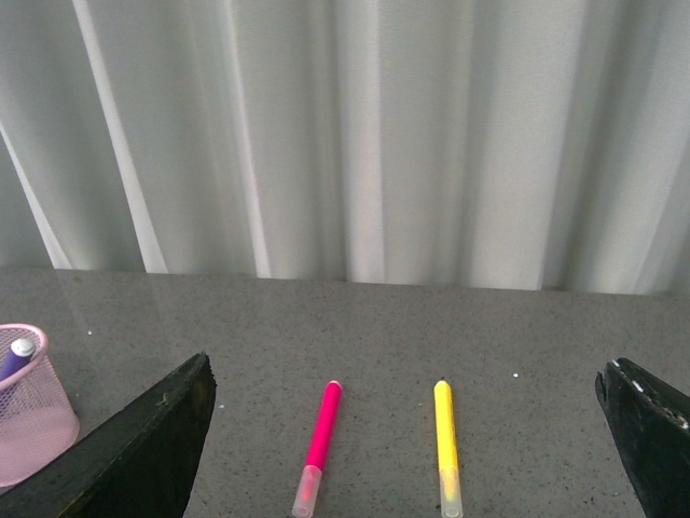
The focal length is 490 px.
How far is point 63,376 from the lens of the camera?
20.39 inches

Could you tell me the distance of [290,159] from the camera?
0.60 m

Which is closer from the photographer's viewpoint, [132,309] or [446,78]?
[446,78]

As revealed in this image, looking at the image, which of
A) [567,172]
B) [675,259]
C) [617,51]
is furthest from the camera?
[675,259]

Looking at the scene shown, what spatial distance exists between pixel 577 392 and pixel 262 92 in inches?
17.94

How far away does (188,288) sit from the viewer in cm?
67.0

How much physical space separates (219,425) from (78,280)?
393 millimetres

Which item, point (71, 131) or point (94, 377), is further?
point (71, 131)

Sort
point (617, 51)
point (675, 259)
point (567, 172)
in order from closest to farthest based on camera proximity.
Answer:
point (617, 51) < point (567, 172) < point (675, 259)

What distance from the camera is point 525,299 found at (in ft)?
2.01

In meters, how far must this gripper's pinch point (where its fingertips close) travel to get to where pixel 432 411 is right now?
0.37

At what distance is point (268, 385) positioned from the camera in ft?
1.59

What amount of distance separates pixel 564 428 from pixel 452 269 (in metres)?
0.29

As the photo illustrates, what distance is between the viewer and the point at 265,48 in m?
0.52

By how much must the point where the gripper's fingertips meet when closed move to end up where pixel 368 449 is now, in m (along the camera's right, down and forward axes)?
(0.008, 0.138, 0.307)

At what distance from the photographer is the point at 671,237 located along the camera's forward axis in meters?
0.58

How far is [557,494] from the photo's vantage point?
35.7 centimetres

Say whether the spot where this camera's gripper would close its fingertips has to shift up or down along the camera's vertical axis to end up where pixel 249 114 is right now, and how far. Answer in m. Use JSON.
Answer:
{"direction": "up", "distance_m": 0.186}

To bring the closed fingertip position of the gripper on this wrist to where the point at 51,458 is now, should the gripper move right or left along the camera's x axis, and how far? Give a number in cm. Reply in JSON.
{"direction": "left", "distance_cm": 26.3}

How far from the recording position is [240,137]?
1.899ft

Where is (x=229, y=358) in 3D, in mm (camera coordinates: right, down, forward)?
(-125, 108, 528)

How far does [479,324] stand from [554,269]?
0.16 m

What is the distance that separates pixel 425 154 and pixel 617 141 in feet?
0.73

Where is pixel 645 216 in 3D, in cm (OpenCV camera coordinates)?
(35.5, -5.0, 55.0)

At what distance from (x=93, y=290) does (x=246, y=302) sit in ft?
0.73

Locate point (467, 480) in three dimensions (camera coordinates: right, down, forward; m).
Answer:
(0.097, 0.175, 0.374)

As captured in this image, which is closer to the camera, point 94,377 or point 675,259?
point 94,377
